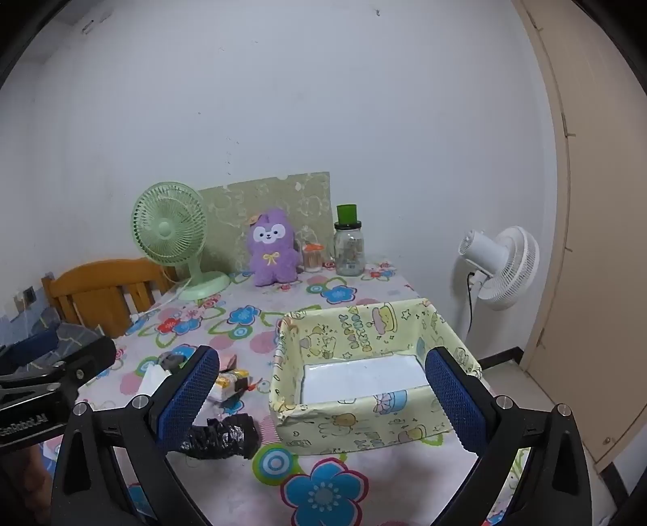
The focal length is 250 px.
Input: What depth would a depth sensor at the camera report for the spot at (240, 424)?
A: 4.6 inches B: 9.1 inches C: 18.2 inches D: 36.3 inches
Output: B
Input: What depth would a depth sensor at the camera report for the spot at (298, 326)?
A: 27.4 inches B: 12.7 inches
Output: B
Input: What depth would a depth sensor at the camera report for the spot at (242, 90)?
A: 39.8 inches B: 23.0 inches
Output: B
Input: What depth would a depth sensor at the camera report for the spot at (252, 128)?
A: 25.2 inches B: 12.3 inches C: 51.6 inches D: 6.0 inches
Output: A
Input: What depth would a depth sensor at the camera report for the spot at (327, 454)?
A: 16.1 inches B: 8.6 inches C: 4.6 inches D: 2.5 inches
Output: B
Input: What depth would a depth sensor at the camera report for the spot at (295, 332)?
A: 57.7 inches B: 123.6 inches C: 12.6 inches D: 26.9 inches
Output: C
